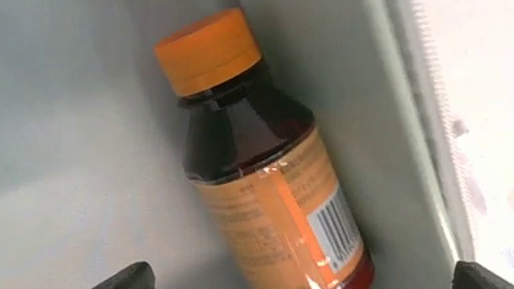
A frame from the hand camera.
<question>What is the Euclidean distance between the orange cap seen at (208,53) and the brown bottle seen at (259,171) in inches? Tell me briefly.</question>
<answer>About 1.4 inches.</answer>
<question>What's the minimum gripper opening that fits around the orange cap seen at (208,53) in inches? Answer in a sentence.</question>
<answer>I'd estimate 0.7 inches.</answer>
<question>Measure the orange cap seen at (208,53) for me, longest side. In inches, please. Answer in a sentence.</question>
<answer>My estimate is 1.1 inches.</answer>
